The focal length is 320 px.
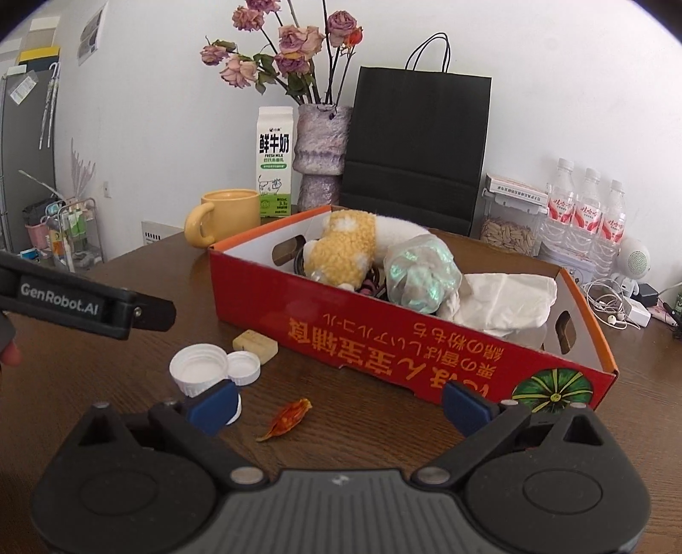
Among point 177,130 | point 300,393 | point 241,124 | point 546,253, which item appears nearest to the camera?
point 300,393

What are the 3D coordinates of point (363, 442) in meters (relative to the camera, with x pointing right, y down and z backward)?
(0.014, 0.084, -0.185)

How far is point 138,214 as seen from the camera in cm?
112.5

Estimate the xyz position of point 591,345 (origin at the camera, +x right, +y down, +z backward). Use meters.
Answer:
(0.195, 0.029, -0.190)

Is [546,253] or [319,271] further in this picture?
[546,253]

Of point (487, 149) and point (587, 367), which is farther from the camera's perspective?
point (487, 149)

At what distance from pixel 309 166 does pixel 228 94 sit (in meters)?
0.450

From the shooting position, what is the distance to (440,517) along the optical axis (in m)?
0.043

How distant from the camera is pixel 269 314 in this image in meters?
0.247

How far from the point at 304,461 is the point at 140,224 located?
53.77 inches

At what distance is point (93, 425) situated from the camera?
2.49 inches

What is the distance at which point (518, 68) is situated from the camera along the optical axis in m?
0.415

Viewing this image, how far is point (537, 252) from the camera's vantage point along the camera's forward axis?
491 mm

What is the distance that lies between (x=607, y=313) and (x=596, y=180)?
25.7 centimetres

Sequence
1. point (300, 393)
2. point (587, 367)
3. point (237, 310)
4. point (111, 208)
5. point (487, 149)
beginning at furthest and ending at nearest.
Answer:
point (111, 208) > point (487, 149) > point (237, 310) > point (300, 393) > point (587, 367)

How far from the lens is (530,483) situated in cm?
4.7

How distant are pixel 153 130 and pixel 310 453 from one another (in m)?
1.250

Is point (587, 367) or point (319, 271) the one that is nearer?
point (587, 367)

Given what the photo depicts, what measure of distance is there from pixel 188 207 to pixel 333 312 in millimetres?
977

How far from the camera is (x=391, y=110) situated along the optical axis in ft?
1.591

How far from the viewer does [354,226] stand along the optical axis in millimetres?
292

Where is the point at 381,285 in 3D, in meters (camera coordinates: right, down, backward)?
(0.037, -0.021, -0.296)

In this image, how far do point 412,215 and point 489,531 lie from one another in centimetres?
55.5
